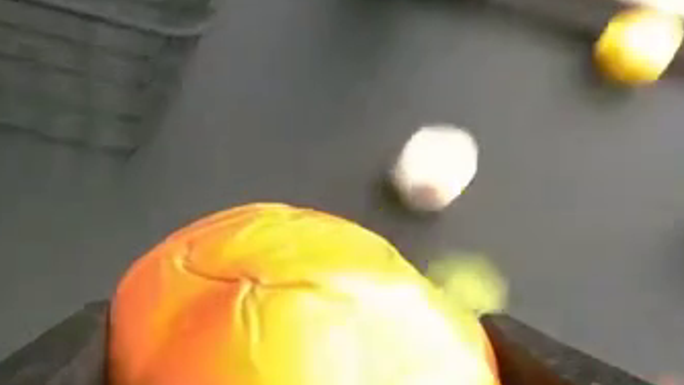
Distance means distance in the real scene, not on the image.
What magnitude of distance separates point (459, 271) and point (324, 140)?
0.448 ft

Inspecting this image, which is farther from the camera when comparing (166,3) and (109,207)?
(166,3)

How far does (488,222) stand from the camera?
457mm

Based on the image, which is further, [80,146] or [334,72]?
[334,72]

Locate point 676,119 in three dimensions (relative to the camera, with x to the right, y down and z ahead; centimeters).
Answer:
(27.6, -6.0, 59.5)

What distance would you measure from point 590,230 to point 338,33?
23.3 cm

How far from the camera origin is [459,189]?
43.8 centimetres

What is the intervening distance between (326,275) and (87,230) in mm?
305

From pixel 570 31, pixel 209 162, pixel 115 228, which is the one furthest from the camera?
pixel 570 31

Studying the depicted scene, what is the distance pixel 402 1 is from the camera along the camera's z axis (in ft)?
1.876

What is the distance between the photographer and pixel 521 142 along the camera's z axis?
515mm

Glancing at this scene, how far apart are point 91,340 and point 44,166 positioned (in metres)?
0.320

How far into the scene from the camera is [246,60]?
1.550 feet

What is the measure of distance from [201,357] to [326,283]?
18 mm

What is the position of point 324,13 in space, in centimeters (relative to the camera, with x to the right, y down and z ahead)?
(-1.6, -14.1, 53.1)

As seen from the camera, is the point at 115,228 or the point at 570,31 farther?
the point at 570,31

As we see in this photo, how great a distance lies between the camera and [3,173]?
356 millimetres

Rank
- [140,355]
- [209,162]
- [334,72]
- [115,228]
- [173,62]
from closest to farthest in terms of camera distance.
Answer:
[140,355]
[115,228]
[209,162]
[173,62]
[334,72]

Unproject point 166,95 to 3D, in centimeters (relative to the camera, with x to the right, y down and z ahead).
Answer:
(-11.6, -6.4, 42.9)

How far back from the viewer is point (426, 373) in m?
0.079

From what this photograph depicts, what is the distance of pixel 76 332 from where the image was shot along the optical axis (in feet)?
0.283

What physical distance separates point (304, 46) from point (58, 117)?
7.58 inches

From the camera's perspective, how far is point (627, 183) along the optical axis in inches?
20.77
